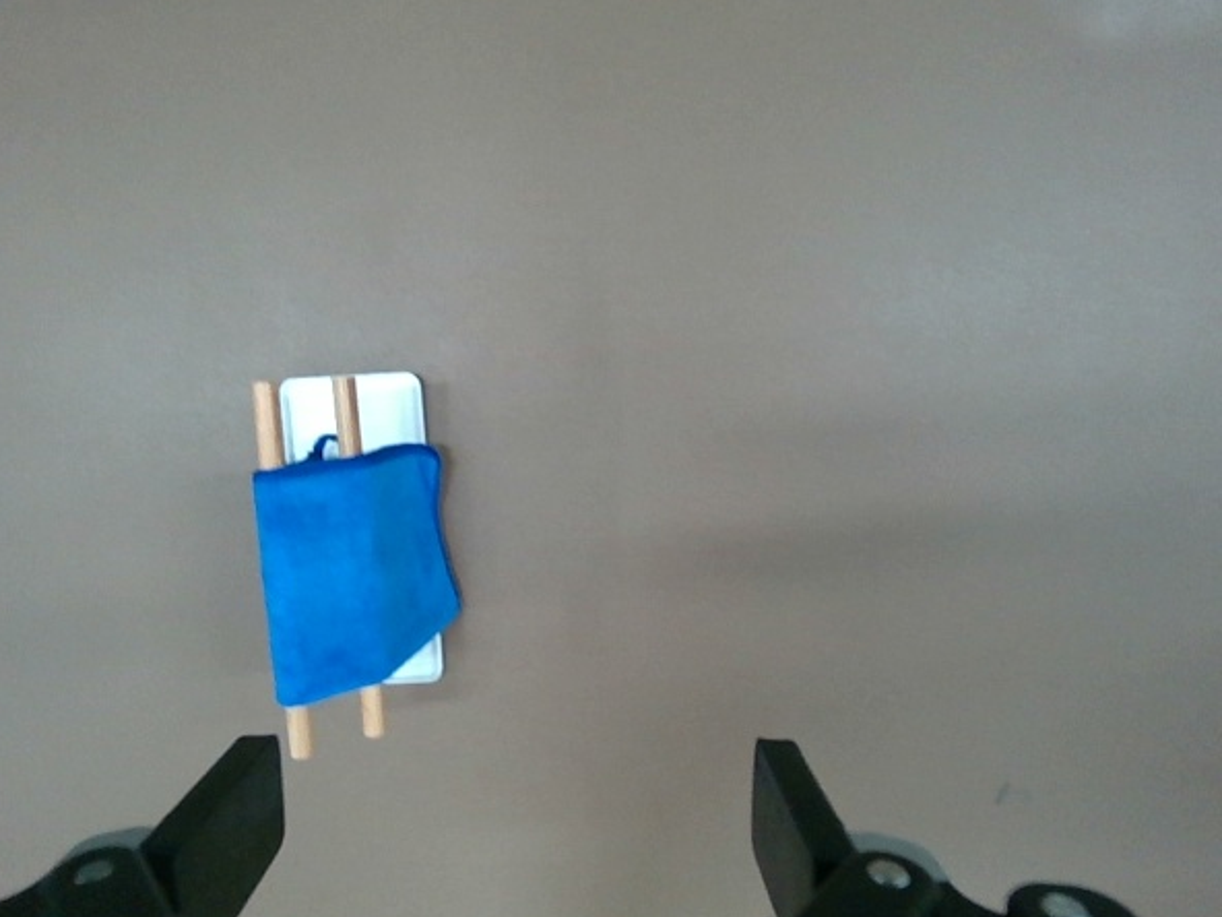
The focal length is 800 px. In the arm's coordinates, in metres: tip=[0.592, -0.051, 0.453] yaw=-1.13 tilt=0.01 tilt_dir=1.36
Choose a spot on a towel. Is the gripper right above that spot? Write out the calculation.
Towel: at (351, 550)
Going straight down, the gripper lands at: (561, 518)
Gap right in the image ≈ -0.130 m
Gap up in the image ≈ -0.004 m
Image right, in the arm's axes = (cos(yaw), sin(yaw)) = (cos(-1.13), sin(-1.13)) = (0.427, -0.904)
Image up, in the arm's axes = (-sin(yaw), cos(yaw)) = (0.904, 0.427)
Move = gap right · image right + gap up · image up = -0.130 · (0.427, -0.904) + (-0.004) · (0.904, 0.427) = (-0.059, 0.116) m
Target = tip + move = (0.592, -0.051) + (-0.059, 0.116) = (0.533, 0.065) m
Distance to move = √((-0.059)² + 0.116²) = 0.130 m
Lined up (within 0.02 m)? 0.130 ≥ 0.02, so no
